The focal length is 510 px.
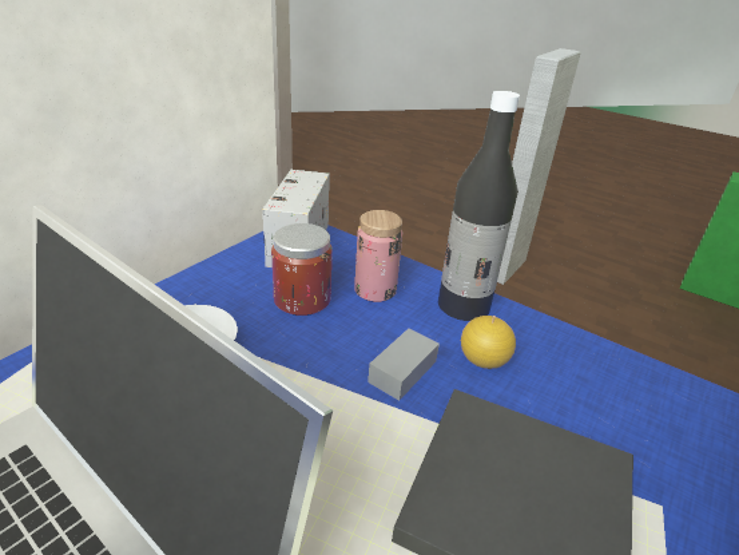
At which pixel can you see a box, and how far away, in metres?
(519, 500), 0.463 metres

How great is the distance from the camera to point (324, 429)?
0.923ft

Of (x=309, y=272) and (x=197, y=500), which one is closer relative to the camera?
(x=197, y=500)

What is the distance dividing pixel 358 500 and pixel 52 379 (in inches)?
12.32

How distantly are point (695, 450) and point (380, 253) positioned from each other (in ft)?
1.371

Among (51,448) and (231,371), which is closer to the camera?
(231,371)

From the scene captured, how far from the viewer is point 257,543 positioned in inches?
12.95

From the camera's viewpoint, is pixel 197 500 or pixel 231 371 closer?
pixel 231 371

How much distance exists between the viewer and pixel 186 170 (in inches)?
31.12

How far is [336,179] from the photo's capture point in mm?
2756

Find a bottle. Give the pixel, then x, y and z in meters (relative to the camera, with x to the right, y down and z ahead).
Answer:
(481, 218), at (0.138, -0.073, 0.626)

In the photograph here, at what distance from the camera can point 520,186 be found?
177.7cm

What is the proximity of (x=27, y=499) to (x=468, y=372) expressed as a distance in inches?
18.32

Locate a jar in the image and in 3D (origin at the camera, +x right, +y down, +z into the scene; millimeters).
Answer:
(302, 269), at (-86, -11, 651)

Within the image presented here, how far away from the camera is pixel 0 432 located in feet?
1.631

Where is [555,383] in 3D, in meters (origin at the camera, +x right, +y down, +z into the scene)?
(0.225, 0.127, 0.624)

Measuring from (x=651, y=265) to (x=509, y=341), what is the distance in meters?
1.901

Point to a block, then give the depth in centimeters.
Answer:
(402, 364), 59.0 centimeters

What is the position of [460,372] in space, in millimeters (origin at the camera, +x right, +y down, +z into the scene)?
(111, 116, 628)

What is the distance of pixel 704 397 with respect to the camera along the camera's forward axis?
620mm

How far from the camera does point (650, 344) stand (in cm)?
175.0
